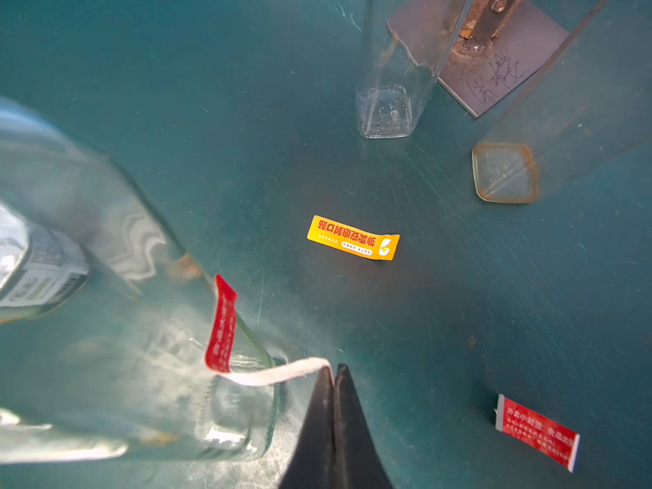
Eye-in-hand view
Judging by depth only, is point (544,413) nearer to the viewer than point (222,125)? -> Yep
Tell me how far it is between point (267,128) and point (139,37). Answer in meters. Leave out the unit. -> 0.188
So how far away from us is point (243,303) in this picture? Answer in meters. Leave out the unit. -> 0.229
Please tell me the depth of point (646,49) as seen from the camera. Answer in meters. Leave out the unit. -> 0.118
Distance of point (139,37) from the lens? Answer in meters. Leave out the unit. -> 0.295
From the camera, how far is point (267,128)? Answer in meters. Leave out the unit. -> 0.266
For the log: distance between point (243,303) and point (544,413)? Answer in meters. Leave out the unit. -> 0.241
